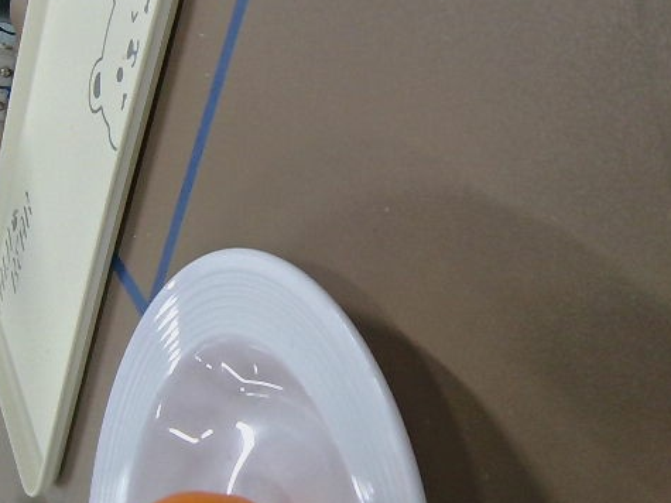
What's the depth to the surface at (585, 496), in cm? Number only.
15.0

If I drew a straight line from the surface at (174, 286) to the surface at (670, 188), how long would it be, in cm? Number only.
16.3

what is distance of the surface at (567, 143) to the camera
(in cm) Number only.
15.6

From the camera, how far is the surface at (174, 286), in cm? Number only.
23.4

What is the depth value of the surface at (86, 106), in cm? Number only.
43.2

What's nearer the camera in this picture, the surface at (372, 146) or the surface at (71, 452)?
surface at (372, 146)

